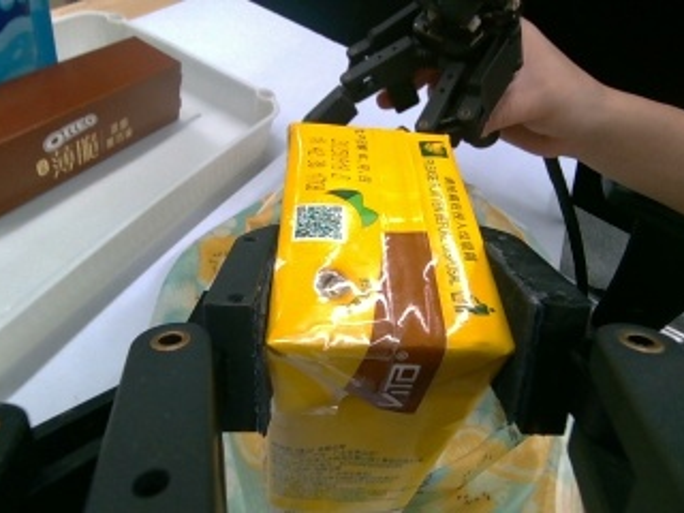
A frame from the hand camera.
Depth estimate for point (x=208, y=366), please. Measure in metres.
It's roughly 0.065 metres from the lens.
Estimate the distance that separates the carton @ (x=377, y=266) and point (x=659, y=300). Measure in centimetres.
Roughly 51.7 centimetres in a straight line.
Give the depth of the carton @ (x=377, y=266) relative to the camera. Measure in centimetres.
Maybe 8.7 centimetres.
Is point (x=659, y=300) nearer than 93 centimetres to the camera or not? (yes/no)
Yes
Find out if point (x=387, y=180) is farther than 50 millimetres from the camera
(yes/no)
Yes
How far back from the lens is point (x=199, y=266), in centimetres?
The camera is 26.9 centimetres from point (x=199, y=266).
